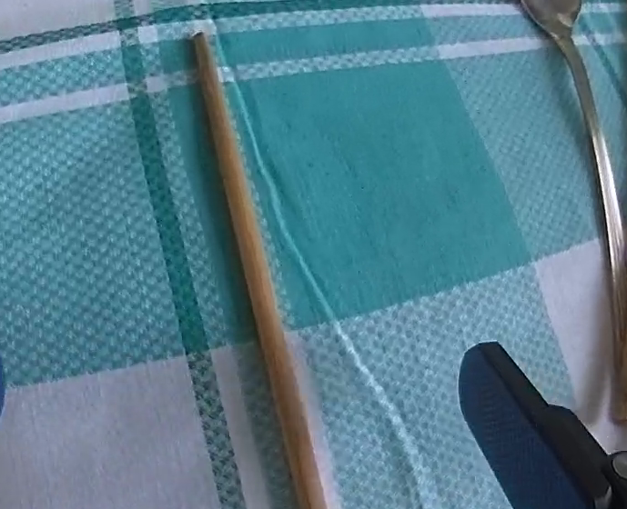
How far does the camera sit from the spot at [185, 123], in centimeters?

14.5 cm.

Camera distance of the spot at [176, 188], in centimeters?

13.9 cm.

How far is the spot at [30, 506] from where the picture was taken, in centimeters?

10.8 cm.

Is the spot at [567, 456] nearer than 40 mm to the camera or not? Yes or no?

No.

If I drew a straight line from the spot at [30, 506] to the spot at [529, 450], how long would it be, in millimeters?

105 mm.

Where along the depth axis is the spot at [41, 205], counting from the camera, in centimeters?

13.0 cm.

